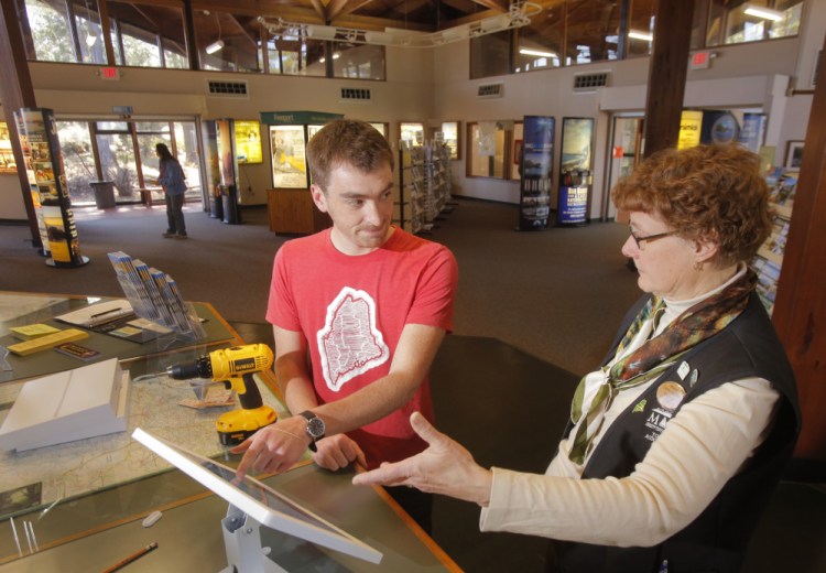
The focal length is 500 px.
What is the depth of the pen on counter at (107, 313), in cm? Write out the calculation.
Endpoints: (89, 316), (124, 311)
True size ≈ 18.2 cm
Size in the image = √((124 − 89)² + (316 − 311)²) = 35 px
Depth = focal length × true size / size in the image = 500 × 18.2 / 35 = 260.0 cm
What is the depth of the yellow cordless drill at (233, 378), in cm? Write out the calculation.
Endpoints: (173, 379), (266, 344)
True size ≈ 28.2 cm
Size in the image = √((266 − 173)² + (379 − 344)²) = 99 px
Depth = focal length × true size / size in the image = 500 × 28.2 / 99 = 142.4 cm
